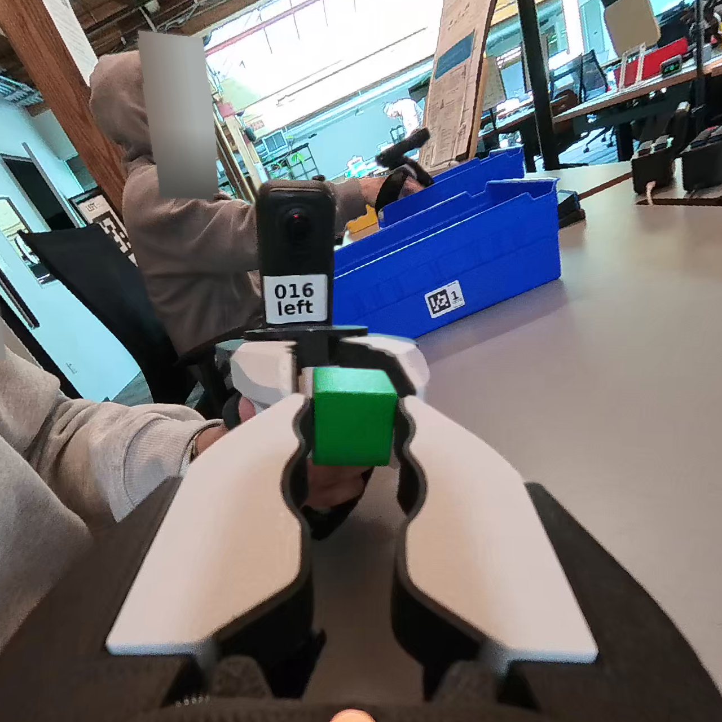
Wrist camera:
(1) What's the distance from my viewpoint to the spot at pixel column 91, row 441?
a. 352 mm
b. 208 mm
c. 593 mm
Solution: a. 352 mm
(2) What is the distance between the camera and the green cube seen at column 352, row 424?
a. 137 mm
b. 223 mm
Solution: a. 137 mm
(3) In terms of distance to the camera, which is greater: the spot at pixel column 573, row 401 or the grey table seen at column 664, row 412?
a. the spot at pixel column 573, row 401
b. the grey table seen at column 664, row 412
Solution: a. the spot at pixel column 573, row 401
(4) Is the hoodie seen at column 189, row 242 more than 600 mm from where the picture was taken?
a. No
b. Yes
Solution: b. Yes
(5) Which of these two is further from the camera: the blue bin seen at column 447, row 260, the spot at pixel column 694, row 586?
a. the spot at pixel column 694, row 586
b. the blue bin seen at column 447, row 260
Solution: b. the blue bin seen at column 447, row 260
